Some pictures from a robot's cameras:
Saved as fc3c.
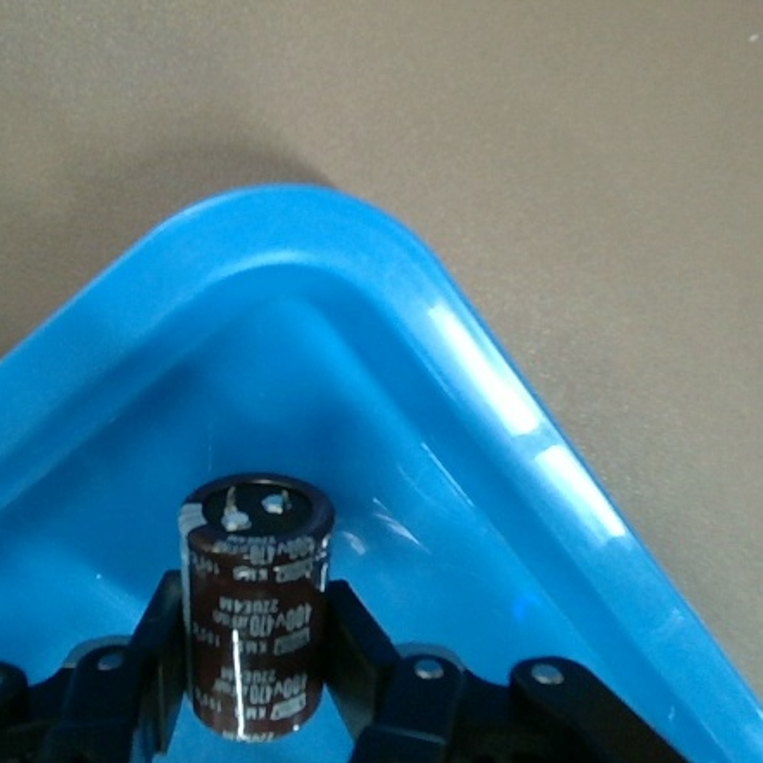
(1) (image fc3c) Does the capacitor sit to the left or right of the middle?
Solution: left
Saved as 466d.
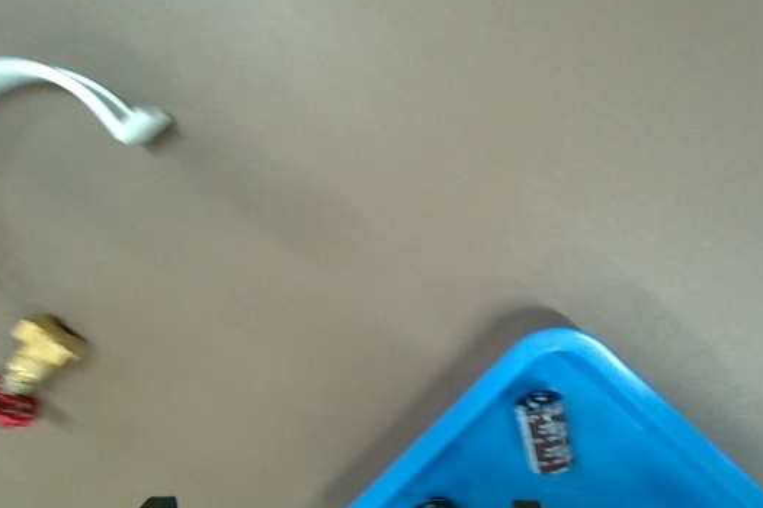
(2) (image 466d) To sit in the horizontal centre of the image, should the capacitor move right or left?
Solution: left
